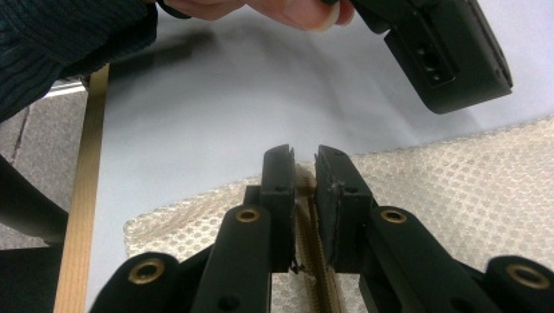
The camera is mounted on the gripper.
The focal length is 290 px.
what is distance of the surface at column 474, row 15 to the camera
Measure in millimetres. around 87 mm
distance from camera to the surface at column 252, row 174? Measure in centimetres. around 13.7 cm
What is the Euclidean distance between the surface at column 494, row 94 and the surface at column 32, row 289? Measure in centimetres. around 30.2 cm
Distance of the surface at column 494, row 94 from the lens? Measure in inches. around 3.7 in
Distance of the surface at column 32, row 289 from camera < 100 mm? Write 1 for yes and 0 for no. 0
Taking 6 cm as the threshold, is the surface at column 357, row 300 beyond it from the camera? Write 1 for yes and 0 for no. 1
